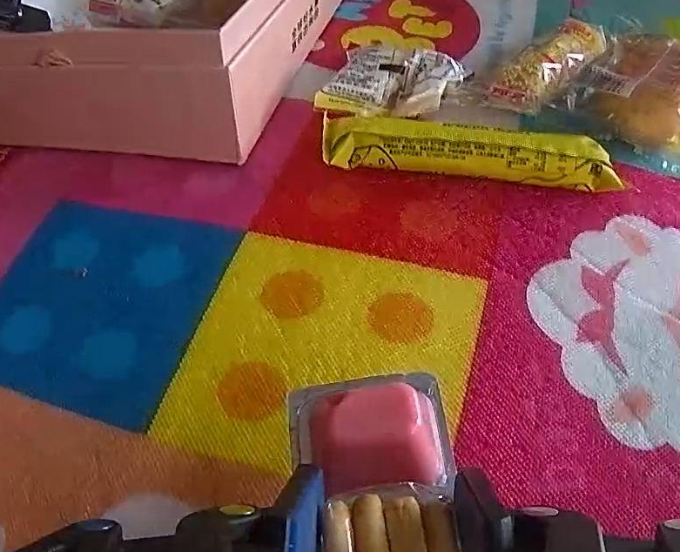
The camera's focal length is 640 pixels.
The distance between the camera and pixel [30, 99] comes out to 0.29 m.
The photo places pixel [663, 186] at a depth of 0.29 m.
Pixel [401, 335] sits 0.23 m from the camera.
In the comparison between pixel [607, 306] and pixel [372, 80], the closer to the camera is pixel [607, 306].
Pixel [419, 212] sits 0.28 m from the camera.
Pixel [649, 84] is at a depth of 0.29 m.
